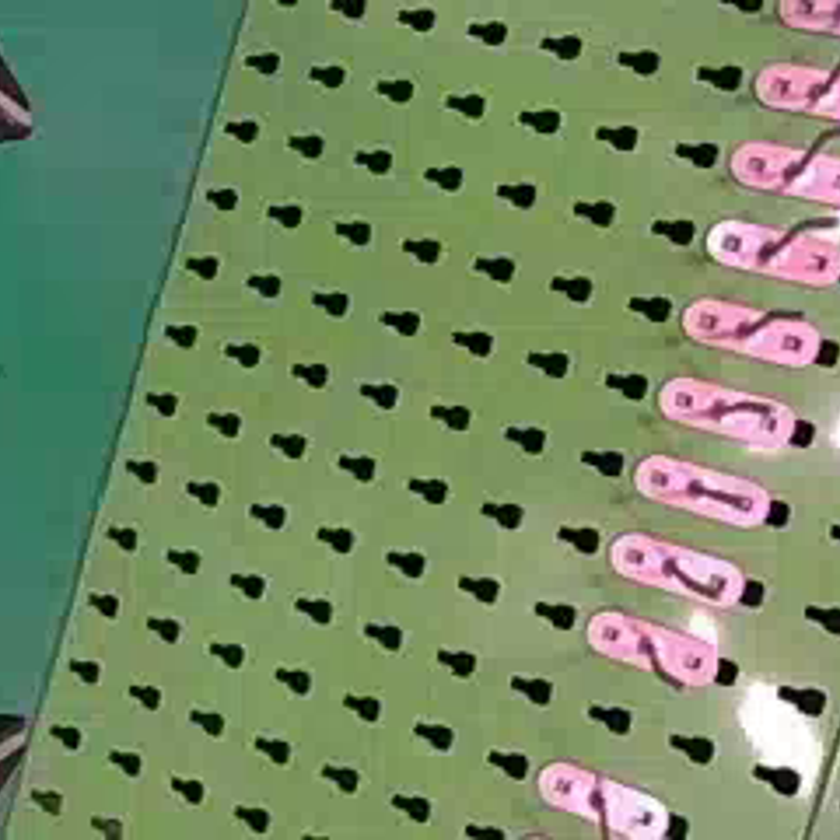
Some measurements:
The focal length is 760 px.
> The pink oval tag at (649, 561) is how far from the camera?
489 mm
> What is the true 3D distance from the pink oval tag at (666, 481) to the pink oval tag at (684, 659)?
115 mm
